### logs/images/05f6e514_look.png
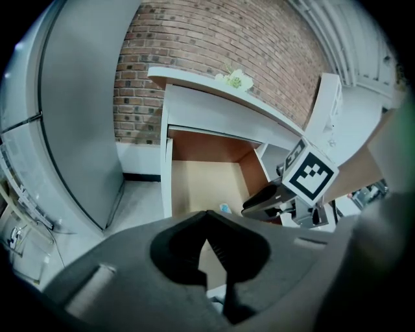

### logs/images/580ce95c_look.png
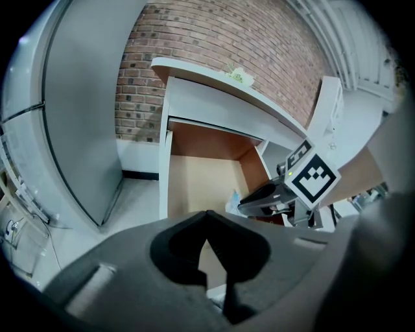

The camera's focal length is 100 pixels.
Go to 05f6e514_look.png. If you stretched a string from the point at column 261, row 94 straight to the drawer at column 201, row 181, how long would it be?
It comes to 93.6 centimeters.
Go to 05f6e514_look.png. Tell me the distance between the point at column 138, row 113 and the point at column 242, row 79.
Around 68.5 centimeters.
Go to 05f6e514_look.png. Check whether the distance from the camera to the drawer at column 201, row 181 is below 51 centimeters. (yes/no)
Yes.
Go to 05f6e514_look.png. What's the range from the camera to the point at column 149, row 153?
The camera is 72.6 centimeters from the point at column 149, row 153.
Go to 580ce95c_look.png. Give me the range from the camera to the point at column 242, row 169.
It's 38.5 centimeters away.
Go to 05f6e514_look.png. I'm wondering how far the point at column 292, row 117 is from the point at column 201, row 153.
Estimated: 139.5 centimeters.
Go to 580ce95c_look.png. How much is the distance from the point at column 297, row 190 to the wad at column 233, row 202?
Estimated: 13.5 centimeters.
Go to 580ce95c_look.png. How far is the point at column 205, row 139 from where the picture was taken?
The camera is 26.7 centimeters from the point at column 205, row 139.
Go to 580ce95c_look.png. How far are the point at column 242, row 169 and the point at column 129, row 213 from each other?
About 78.8 centimeters.
